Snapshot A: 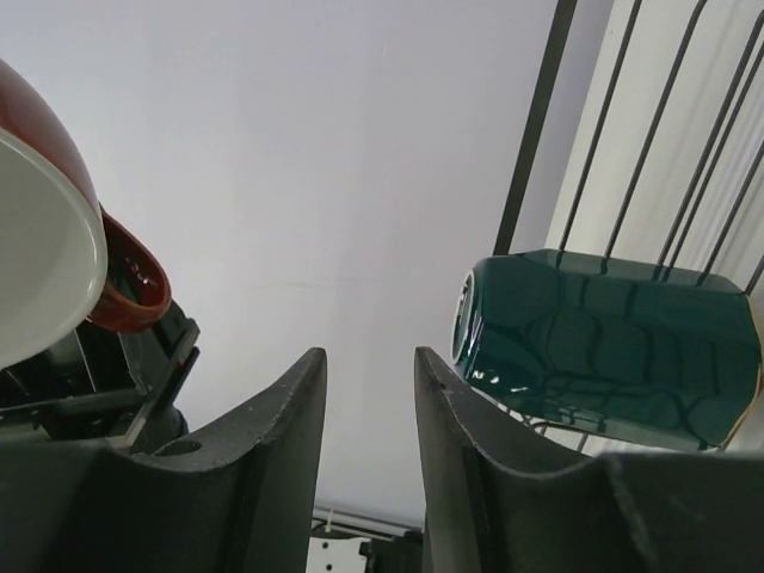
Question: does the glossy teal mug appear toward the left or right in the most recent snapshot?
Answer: Right

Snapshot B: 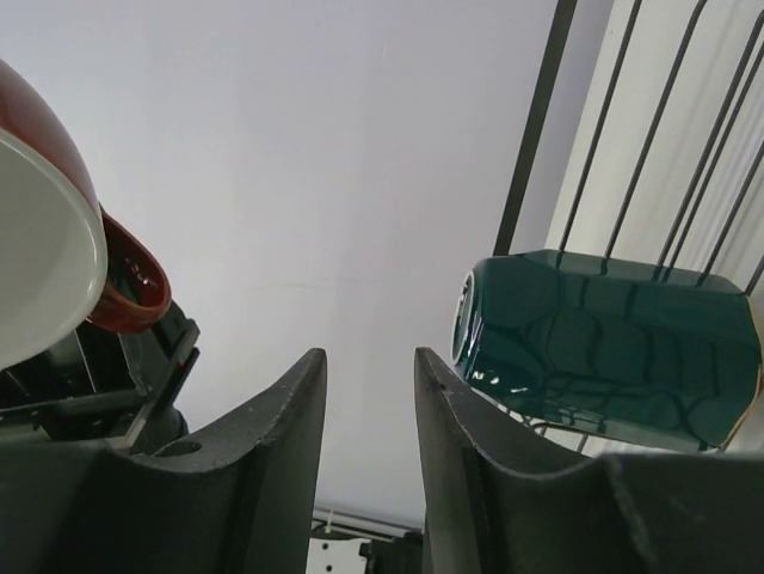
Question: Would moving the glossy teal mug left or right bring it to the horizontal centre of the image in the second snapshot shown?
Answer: Left

